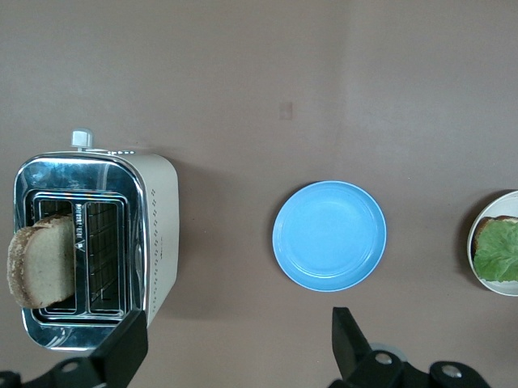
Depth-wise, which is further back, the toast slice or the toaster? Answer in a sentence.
I think the toaster.
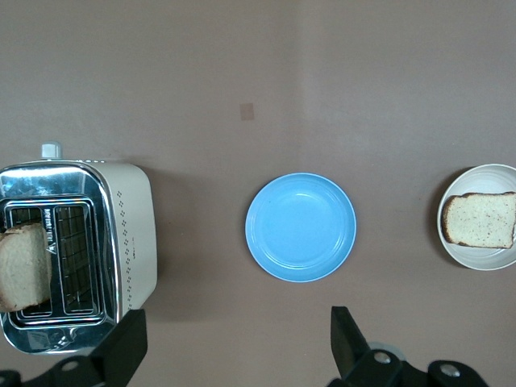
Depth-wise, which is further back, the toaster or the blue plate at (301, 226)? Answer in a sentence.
I think the blue plate.
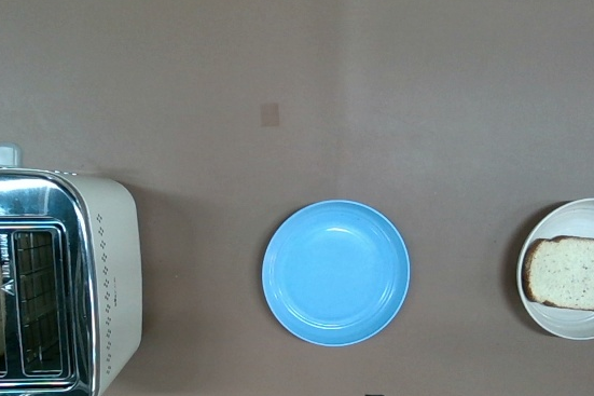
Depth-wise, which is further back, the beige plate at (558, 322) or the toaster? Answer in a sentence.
I think the beige plate.
